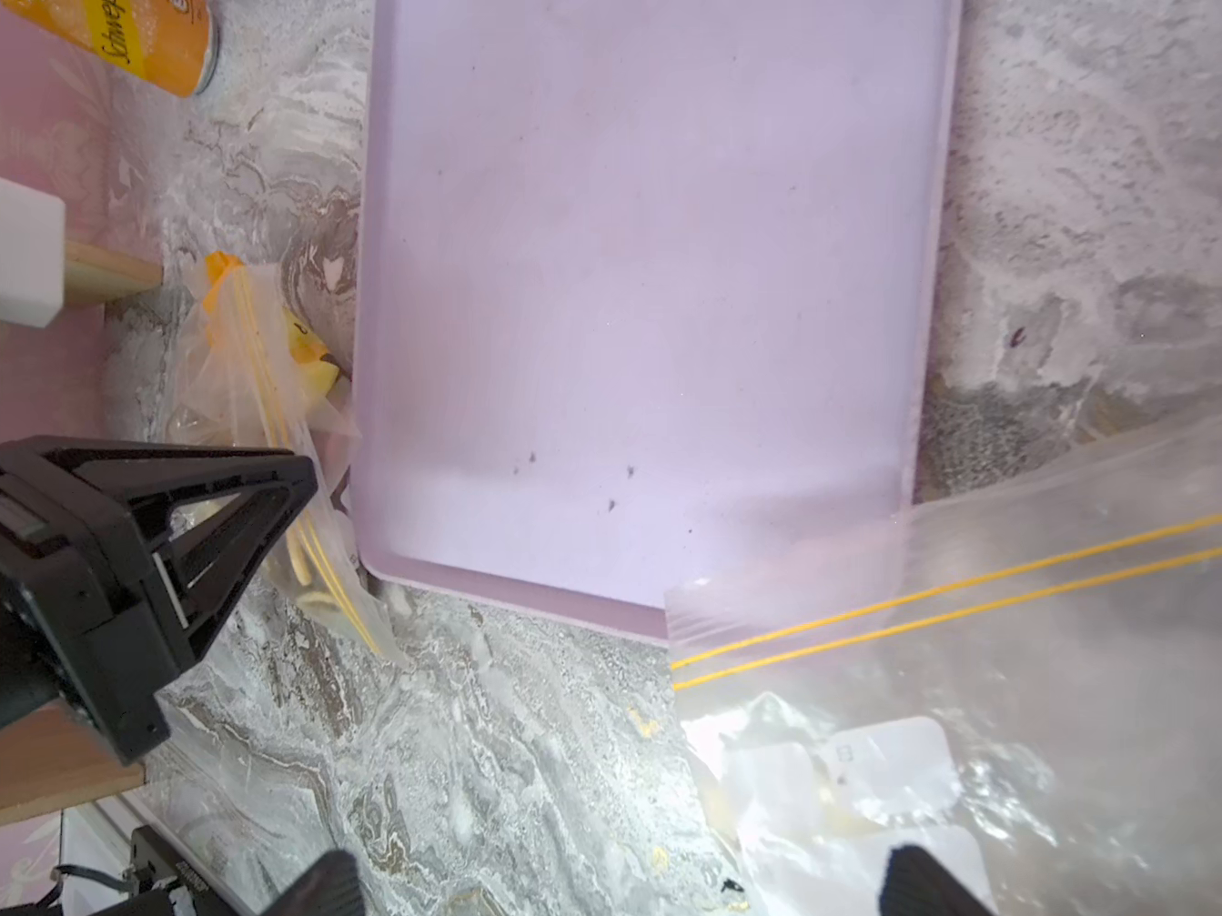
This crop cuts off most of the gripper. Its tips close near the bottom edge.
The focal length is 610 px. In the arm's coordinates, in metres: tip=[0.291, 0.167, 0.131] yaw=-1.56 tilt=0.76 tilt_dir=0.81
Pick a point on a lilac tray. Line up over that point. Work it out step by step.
Lilac tray: at (651, 184)
Going straight down, the gripper lands at: (776, 764)
Gap right in the picture ≈ -0.062 m
Gap up in the picture ≈ 0.178 m
Picture right, in the arm's axes = (cos(yaw), sin(yaw)) = (cos(-1.56), sin(-1.56)) = (0.011, -1.000)
Picture up, in the arm's axes = (-sin(yaw), cos(yaw)) = (1.000, 0.011)
Move = gap right × picture right + gap up × picture up = -0.062 × (0.011, -1.000) + 0.178 × (1.000, 0.011) = (0.177, 0.064) m
Target = tip + move = (0.291, 0.167) + (0.177, 0.064) = (0.468, 0.231) m
Length of the move = √(0.177² + 0.064²) = 0.188 m
Lined up to begin with (within 0.02 m)? 0.188 ≥ 0.02, so no
